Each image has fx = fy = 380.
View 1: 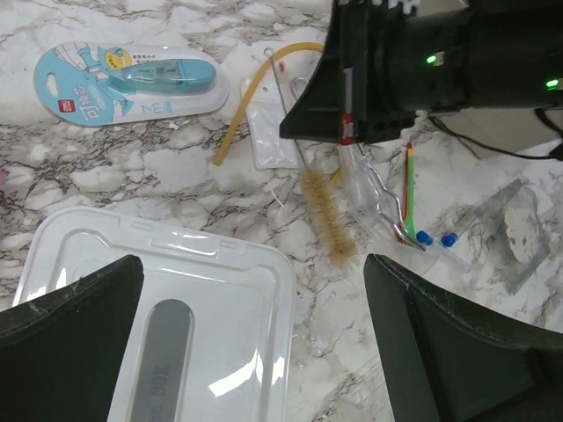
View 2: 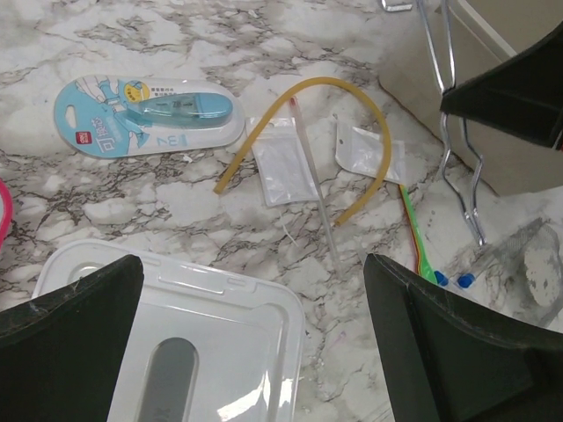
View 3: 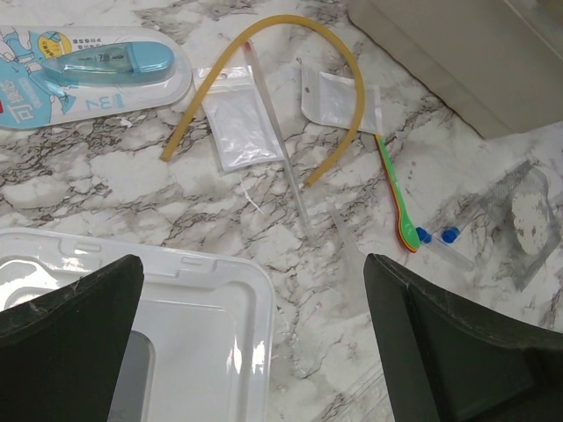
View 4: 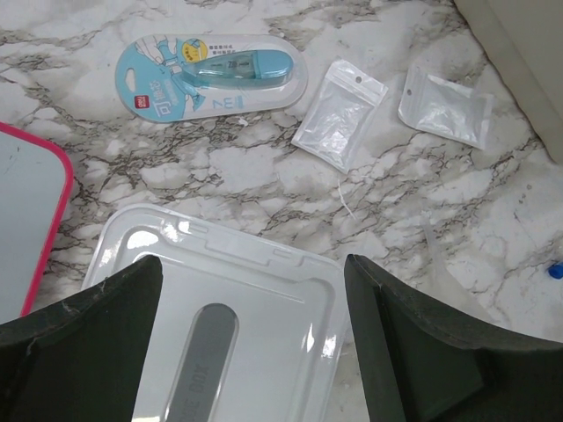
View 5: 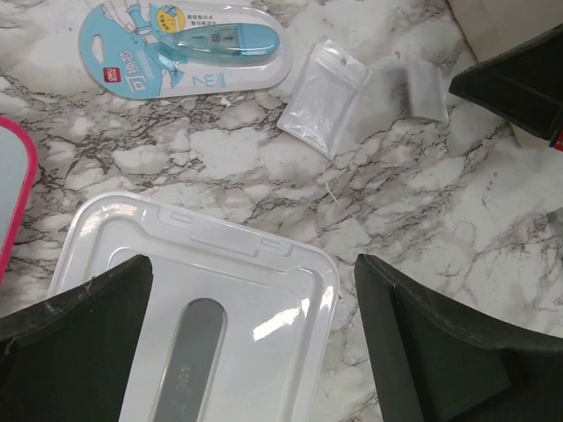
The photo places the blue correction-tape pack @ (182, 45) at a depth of 29.0 cm.
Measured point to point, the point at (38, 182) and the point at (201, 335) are 16.1 cm apart.
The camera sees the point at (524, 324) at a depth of 41.2 cm.
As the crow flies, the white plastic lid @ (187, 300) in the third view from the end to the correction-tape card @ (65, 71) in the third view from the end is 19.0 cm.
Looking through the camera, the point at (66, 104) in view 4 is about 31.5 cm away.
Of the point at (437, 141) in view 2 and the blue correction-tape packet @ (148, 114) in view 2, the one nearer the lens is the blue correction-tape packet @ (148, 114) in view 2.
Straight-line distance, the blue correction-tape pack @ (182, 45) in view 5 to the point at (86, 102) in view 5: 8.4 cm.
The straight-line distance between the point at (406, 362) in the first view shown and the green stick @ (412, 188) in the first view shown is 37.9 cm.
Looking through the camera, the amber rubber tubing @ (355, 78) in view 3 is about 39.8 cm away.
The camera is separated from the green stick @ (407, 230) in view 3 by 38.9 cm.
